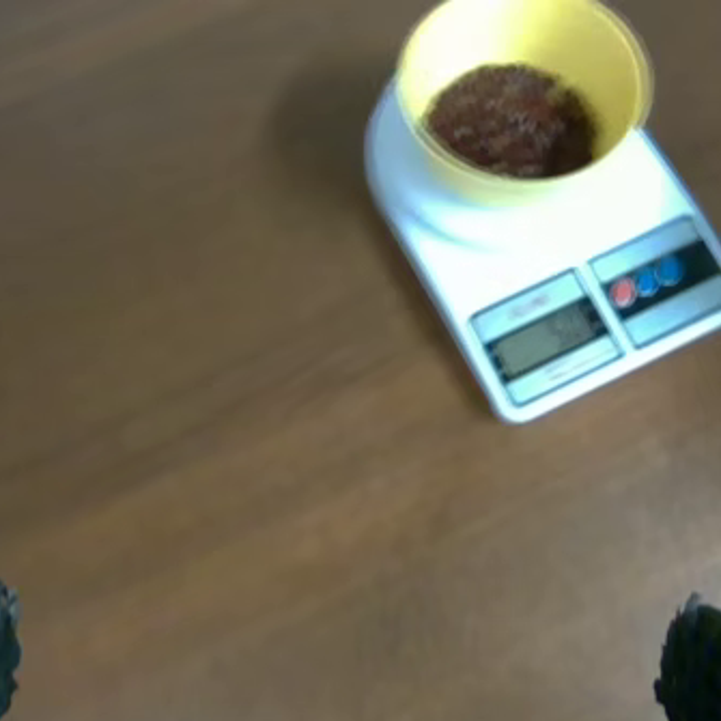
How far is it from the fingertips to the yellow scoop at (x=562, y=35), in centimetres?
It's 36.8 cm.

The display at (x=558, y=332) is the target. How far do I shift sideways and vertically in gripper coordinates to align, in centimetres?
It's 11.0 cm right and 6.4 cm down.

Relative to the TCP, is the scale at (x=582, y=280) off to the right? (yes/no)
Yes

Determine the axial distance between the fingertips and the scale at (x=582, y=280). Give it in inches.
11.6 in more.

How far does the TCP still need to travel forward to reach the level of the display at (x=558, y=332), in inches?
10.9 in.

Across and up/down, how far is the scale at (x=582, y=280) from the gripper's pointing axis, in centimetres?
The gripper should go 12.4 cm right and 4.1 cm down.

